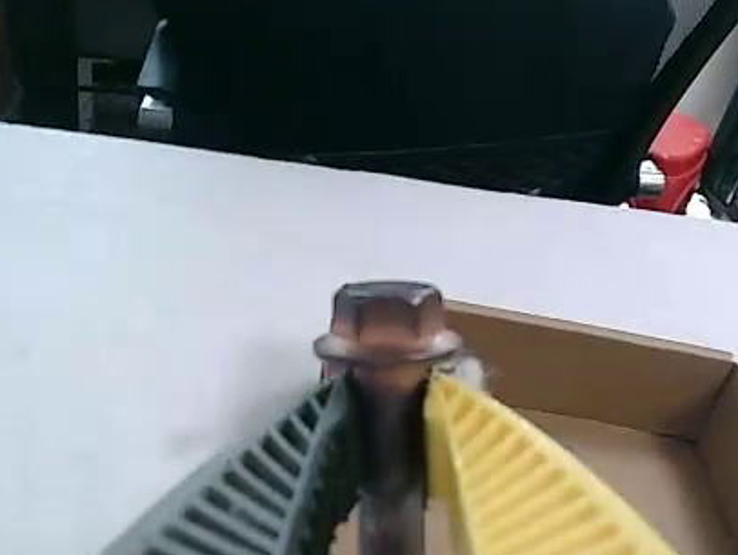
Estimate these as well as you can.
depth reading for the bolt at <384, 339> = 11.4 centimetres
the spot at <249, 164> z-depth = 44.2 centimetres
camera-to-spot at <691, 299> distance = 40.1 centimetres
